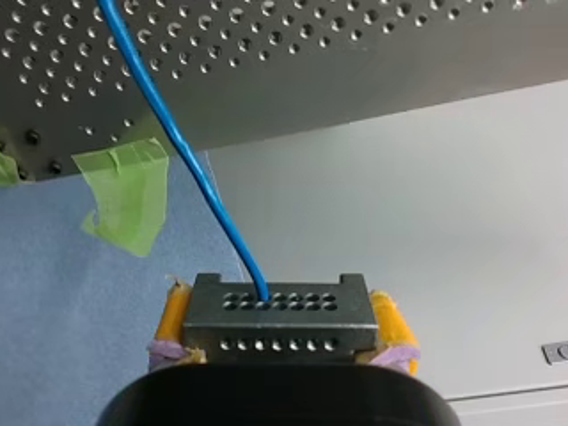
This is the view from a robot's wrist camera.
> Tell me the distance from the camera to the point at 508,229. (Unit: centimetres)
70.2 centimeters.
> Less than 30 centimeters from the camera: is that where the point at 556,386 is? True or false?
False.
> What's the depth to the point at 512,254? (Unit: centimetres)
72.3 centimeters.
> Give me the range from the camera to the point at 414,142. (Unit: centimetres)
64.3 centimeters.
